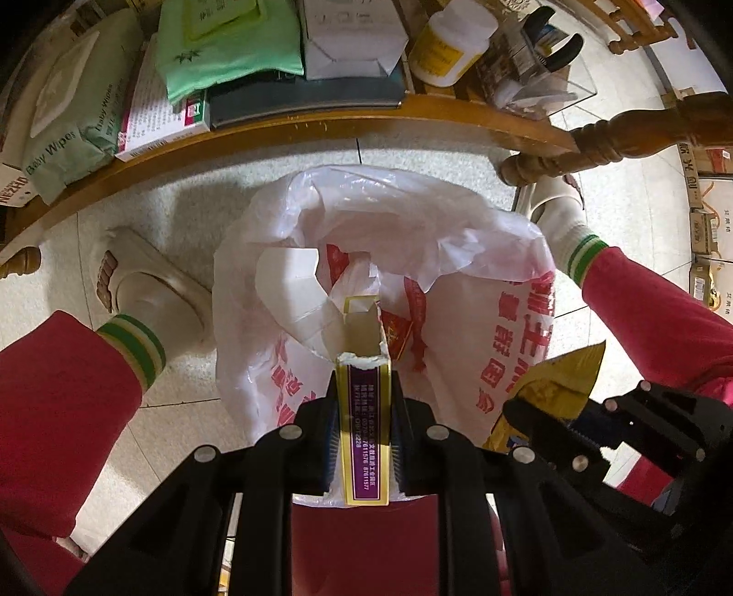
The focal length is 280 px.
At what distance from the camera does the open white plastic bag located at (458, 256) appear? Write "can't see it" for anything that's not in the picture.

About 22.8cm.

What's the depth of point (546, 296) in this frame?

About 18.5cm.

